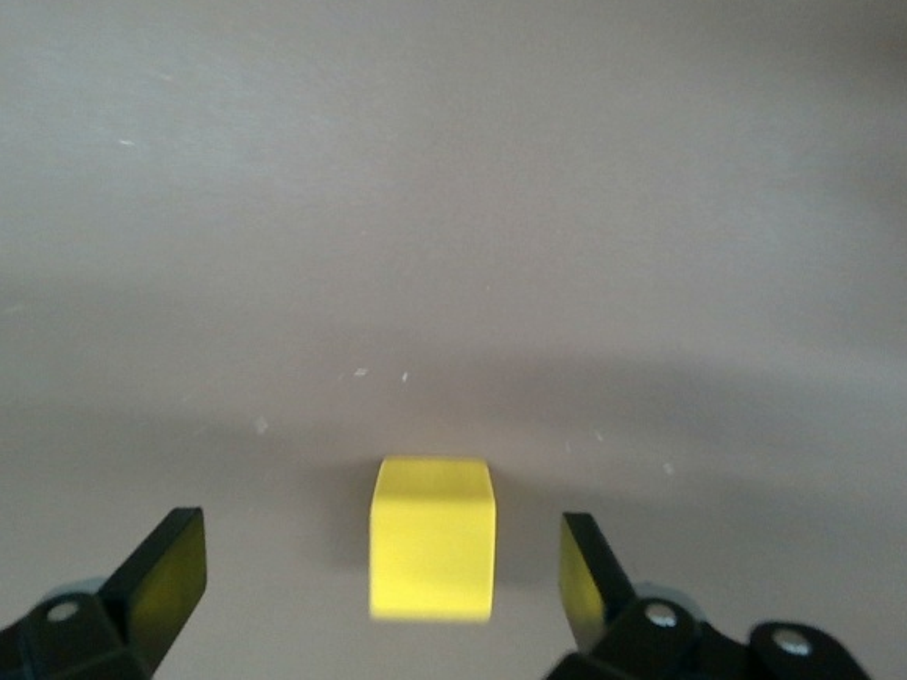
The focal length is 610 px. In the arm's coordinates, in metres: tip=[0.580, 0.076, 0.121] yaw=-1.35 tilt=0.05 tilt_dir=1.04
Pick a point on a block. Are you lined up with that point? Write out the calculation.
Block: pixel (434, 538)
Where the gripper would land: (412, 412)
Error right in the picture ~ 0.010 m
Error up in the picture ~ -0.036 m
Picture right, in the arm's axes = (cos(yaw), sin(yaw)) = (cos(-1.35), sin(-1.35)) = (0.219, -0.976)
Picture up, in the arm's axes = (-sin(yaw), cos(yaw)) = (0.976, 0.219)
Move = error right * picture right + error up * picture up = 0.010 * (0.219, -0.976) + (-0.036) * (0.976, 0.219) = (-0.033, -0.018) m
Goal = tip + move = (0.580, 0.076) + (-0.033, -0.018) = (0.547, 0.058) m
Distance to move = sqrt((-0.033)**2 + (-0.018)**2) = 0.038 m
Lined up (within 0.02 m)? 0.038 >= 0.02, so no
